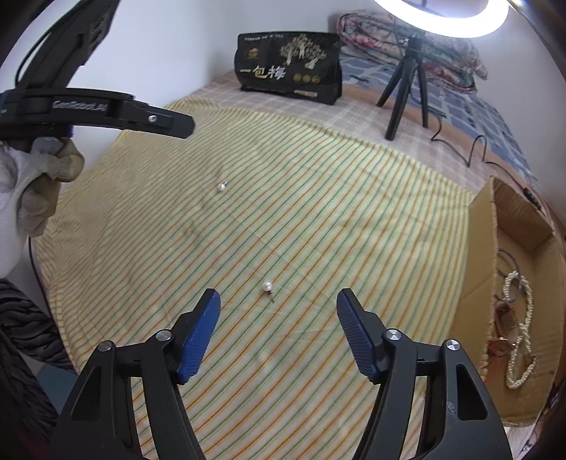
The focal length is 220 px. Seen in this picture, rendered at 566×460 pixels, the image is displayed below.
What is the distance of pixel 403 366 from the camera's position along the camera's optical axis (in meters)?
0.05

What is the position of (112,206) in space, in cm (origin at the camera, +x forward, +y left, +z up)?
(25.1, 24.4, 4.2)

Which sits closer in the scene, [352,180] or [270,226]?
[270,226]

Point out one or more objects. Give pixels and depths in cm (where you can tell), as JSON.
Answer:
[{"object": "open cardboard box", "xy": [478, 248]}, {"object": "bead necklace", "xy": [520, 318]}, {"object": "yellow striped cloth", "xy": [318, 198], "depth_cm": 22.9}]

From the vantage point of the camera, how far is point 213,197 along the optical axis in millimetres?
241

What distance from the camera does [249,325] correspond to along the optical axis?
16.5 cm

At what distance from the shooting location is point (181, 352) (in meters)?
0.06

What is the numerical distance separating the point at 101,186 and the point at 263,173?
29.2 cm

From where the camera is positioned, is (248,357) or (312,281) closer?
(248,357)

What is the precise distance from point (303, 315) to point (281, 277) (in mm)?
39

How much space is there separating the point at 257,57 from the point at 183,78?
207 mm

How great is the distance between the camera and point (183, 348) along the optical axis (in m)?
0.06

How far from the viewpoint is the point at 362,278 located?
0.18 m

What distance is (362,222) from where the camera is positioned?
0.689ft

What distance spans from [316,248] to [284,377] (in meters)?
0.12

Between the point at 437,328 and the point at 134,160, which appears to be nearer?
the point at 437,328

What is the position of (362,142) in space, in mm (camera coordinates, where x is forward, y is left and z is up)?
(282, -123, 136)

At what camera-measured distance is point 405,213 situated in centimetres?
21.2
